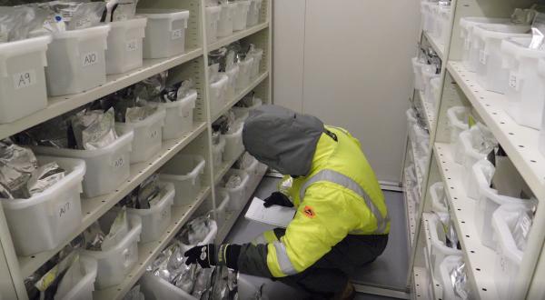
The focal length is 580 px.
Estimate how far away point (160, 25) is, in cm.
221.3
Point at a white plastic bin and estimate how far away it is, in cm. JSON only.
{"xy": [100, 165], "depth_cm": 187.5}
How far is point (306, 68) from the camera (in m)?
3.63
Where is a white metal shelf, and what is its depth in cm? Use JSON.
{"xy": [114, 196], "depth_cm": 192.4}
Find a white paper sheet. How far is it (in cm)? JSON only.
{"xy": [270, 214], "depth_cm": 269.7}
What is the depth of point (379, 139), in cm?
366.8
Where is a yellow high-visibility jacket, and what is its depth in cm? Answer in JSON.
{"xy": [322, 210], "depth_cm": 212.0}
